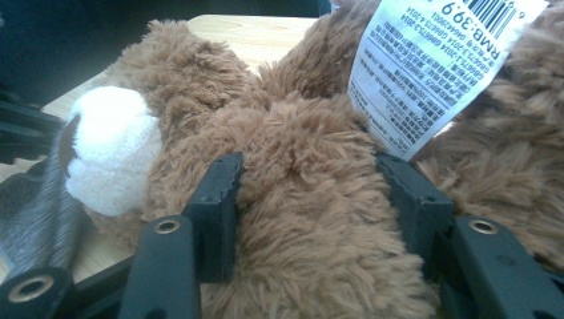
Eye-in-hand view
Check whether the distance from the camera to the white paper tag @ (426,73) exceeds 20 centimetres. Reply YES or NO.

NO

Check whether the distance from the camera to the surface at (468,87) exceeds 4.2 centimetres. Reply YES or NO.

YES

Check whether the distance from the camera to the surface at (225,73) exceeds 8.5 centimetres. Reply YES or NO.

YES

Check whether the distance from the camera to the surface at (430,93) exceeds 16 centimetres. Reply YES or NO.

NO

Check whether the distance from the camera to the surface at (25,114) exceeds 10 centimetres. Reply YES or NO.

YES

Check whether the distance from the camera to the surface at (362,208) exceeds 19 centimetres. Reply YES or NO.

NO

